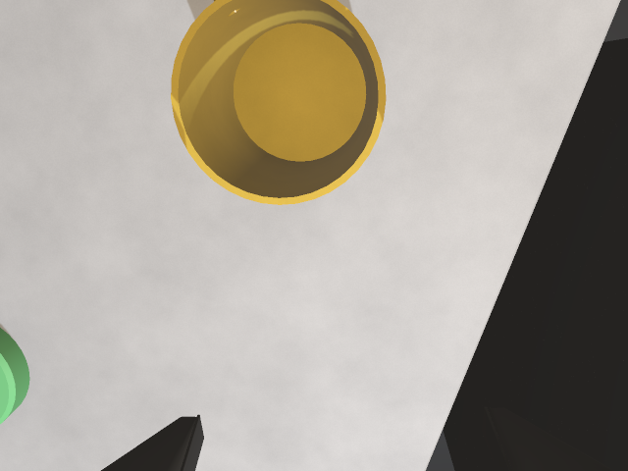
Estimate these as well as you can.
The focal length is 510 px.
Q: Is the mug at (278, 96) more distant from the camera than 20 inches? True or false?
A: false
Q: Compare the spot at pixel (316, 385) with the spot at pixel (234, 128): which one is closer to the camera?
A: spot at pixel (234, 128)
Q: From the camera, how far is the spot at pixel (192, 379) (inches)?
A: 14.7
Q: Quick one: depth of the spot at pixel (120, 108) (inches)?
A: 12.6
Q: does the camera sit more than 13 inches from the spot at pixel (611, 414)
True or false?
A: true
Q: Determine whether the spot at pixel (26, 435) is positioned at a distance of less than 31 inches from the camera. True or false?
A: true
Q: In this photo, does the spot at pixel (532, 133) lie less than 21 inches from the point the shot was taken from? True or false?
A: true
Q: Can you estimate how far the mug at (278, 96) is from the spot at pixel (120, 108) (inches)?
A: 4.0
